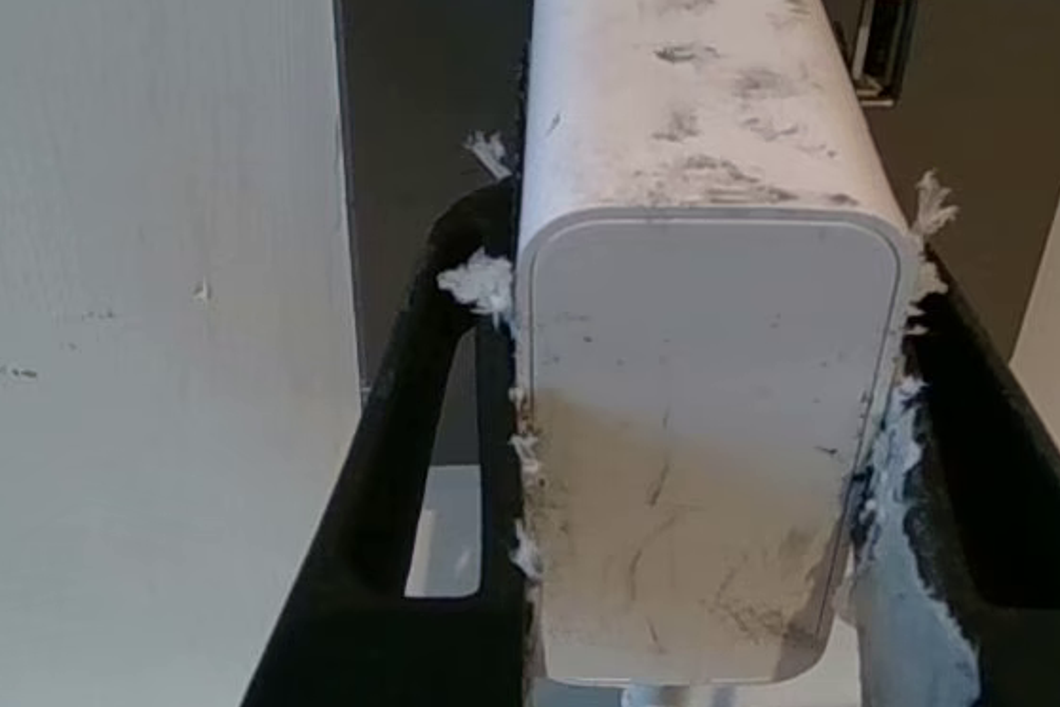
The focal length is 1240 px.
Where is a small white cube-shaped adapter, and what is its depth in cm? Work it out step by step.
Position in the image: (715, 240)
Opposite edges: (515, 317), (905, 317)
Span in the image = 905 - 515 = 390 px
Real span ~ 2.9 cm
Distance = focal length * real span / span in the image = 1240 * 2.9 / 390 = 9.2 cm
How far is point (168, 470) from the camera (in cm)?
16.9
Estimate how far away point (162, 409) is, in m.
0.163
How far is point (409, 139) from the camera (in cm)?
13.3
